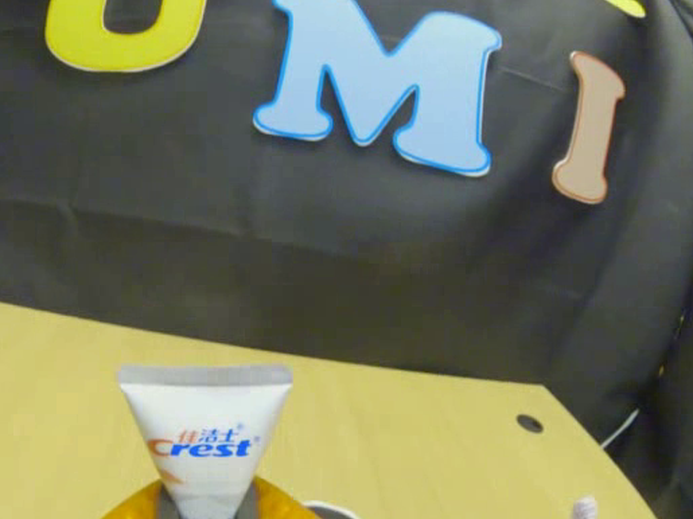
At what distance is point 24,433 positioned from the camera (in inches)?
12.46

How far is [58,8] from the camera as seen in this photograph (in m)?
0.452

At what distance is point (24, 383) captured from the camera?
0.393m

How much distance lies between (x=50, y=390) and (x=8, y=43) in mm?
620

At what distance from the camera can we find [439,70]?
59.9cm

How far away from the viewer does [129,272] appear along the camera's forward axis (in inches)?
23.50

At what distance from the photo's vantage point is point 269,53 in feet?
1.818

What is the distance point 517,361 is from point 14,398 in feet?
2.717

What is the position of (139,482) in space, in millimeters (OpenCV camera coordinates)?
(-184, 242, 322)

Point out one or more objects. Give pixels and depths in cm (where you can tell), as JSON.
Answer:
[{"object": "toothbrush", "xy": [584, 514]}, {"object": "white toothpaste tube", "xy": [203, 437], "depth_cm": 9.3}]

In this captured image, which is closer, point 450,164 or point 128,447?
point 128,447

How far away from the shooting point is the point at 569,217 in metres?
0.690

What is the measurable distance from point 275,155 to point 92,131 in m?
0.273

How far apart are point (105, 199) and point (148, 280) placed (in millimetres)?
158

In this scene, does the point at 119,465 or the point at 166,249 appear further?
the point at 166,249

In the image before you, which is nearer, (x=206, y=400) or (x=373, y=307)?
(x=206, y=400)

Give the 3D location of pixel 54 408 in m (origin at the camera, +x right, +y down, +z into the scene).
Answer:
(-0.321, 0.190, 0.375)

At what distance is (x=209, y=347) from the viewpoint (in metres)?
0.644
